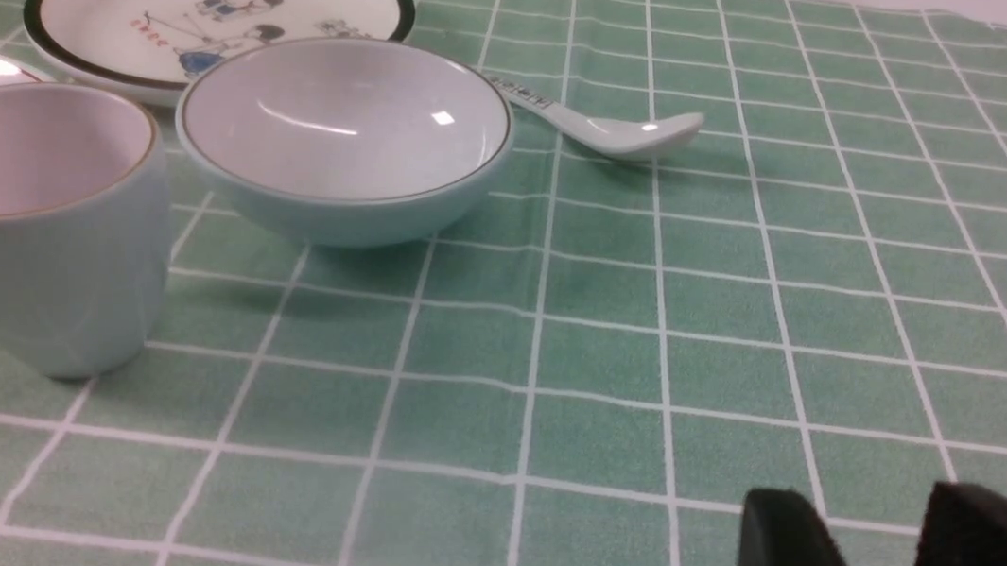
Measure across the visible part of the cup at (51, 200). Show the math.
Real span: about 9.4 cm
Opposite edges: (51, 82), (51, 377)
Span in pixels = 377 - 82 = 295 px
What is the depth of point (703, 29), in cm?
54.7
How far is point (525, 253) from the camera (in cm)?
36.2
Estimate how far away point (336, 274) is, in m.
0.34
